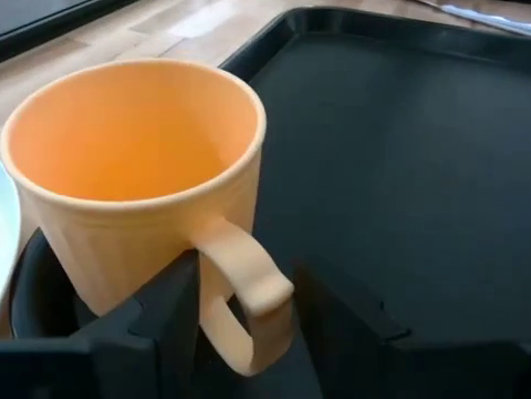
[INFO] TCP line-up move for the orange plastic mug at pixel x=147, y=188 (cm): left 4.3 and up 0.1
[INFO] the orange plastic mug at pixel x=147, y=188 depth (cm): 17.7
